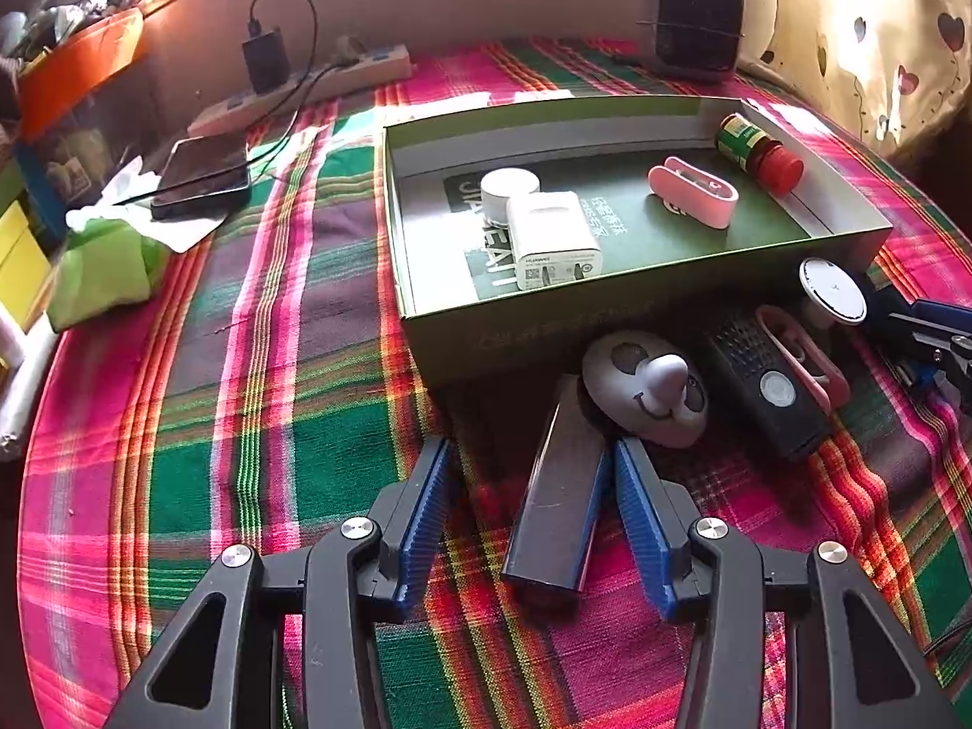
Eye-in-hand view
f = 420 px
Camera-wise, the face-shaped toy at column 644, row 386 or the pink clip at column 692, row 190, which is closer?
The face-shaped toy
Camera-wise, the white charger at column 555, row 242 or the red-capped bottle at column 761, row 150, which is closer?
The white charger
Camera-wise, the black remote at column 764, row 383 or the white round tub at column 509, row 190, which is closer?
The black remote
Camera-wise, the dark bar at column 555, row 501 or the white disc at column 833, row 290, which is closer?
The dark bar
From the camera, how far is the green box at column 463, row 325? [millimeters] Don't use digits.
One hundred twenty-one millimetres
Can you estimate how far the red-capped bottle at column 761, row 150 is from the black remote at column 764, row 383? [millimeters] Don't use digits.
One hundred seventy-two millimetres
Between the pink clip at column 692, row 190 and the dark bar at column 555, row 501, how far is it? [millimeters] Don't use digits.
One hundred sixty-five millimetres
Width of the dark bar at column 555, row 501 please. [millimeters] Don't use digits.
Twenty-one millimetres
